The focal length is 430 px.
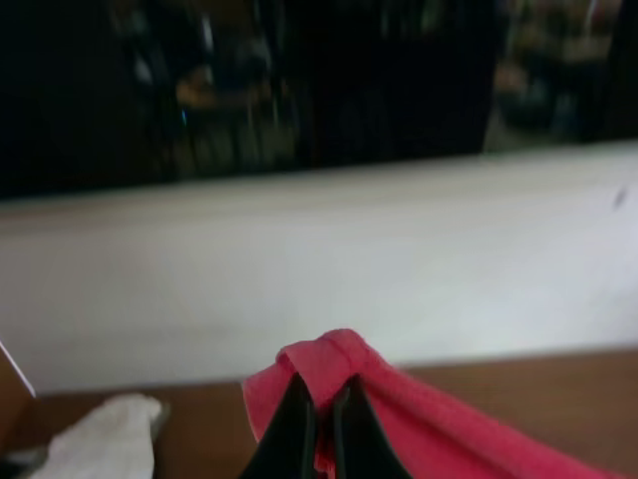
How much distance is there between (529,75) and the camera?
0.589 m

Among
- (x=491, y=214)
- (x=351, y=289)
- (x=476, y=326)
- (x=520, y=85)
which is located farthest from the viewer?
(x=476, y=326)

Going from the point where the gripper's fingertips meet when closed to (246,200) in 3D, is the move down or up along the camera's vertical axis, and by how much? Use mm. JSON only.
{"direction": "up", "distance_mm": 90}

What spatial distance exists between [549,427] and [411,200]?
0.441 m

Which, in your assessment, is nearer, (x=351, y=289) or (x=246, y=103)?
(x=246, y=103)

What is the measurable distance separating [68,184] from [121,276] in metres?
0.162

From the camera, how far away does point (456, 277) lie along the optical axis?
71.0 centimetres

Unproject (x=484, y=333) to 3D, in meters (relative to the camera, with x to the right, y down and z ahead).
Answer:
(0.305, 0.172, 0.785)

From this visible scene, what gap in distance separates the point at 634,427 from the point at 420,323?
372 mm

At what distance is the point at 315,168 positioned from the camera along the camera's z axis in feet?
2.167

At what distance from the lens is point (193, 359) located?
0.804 m

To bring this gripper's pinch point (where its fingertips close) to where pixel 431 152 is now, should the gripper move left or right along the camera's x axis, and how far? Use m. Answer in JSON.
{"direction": "right", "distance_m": 0.169}

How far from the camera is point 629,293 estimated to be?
2.428 ft

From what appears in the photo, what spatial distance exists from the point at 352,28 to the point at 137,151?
354 millimetres

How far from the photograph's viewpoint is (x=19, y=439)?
2.493 feet

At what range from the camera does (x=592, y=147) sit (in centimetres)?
64.4

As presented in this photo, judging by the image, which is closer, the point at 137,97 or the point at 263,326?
the point at 137,97

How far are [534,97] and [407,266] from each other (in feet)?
1.017

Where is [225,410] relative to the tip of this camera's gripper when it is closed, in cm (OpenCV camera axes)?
(-16.9, 27.3, 68.1)

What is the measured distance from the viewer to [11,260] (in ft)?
2.203

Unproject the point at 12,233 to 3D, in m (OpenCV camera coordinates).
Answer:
(-0.455, -0.009, 0.646)

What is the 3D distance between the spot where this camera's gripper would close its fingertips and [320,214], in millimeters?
550

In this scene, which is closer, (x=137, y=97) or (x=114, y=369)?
(x=137, y=97)

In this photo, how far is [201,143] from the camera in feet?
2.097

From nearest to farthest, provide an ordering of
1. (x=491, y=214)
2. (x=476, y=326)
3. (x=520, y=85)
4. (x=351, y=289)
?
(x=520, y=85) < (x=491, y=214) < (x=351, y=289) < (x=476, y=326)

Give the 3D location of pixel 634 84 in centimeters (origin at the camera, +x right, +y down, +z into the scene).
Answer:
(44.8, -22.0, 59.6)

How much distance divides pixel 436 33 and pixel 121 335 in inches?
27.47
